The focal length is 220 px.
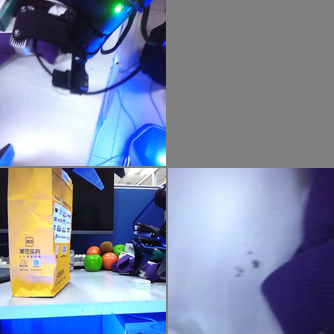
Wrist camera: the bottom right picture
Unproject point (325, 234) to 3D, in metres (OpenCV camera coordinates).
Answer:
(0.031, -0.007, 0.102)

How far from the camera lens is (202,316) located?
0.447ft

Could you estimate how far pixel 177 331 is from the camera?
13.5 centimetres

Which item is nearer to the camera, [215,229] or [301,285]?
[301,285]

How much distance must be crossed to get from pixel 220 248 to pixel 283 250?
39 mm

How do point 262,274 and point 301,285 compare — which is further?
point 262,274

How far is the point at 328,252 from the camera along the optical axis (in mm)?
92

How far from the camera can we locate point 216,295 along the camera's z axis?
0.138m

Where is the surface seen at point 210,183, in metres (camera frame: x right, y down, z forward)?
(-0.027, -0.045, 0.151)

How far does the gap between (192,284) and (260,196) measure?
7.2 cm

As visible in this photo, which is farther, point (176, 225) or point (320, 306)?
point (176, 225)

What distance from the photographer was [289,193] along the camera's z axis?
149mm

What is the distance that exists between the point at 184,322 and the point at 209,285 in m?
0.028

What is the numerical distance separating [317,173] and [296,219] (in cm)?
3.9

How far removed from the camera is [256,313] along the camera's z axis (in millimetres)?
136

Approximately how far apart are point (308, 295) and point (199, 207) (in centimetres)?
9.1

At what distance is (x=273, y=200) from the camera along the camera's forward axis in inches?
5.86

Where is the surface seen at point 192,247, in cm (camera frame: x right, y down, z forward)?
(-3.8, -0.2, 14.4)

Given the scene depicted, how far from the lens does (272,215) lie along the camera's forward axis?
147mm

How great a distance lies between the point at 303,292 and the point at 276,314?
0.022 meters

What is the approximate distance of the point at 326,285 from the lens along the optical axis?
9.0cm
